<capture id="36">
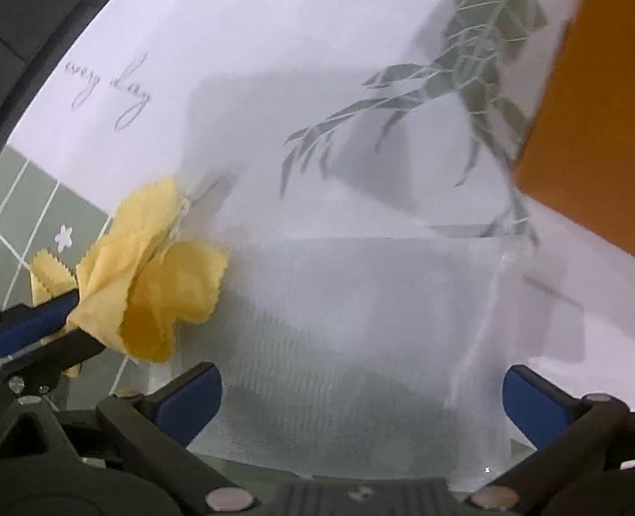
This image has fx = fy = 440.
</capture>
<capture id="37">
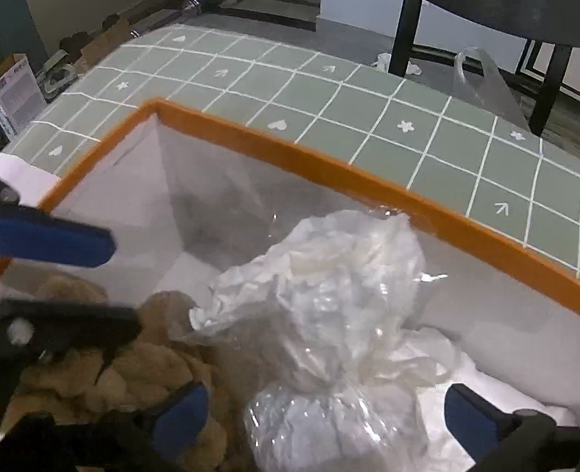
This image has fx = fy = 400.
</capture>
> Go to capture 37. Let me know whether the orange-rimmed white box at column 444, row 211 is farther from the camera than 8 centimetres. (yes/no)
Yes
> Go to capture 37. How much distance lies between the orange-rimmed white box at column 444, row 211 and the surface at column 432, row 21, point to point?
172.8 centimetres
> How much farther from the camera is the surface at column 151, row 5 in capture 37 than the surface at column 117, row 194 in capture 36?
186.4 centimetres
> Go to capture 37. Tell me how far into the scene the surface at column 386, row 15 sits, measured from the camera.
160.7 centimetres
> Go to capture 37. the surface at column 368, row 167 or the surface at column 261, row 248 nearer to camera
The surface at column 261, row 248
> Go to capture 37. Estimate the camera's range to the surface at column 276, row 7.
205.8 centimetres
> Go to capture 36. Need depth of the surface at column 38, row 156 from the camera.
22.6 centimetres
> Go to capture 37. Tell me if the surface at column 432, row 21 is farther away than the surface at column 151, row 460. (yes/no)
Yes
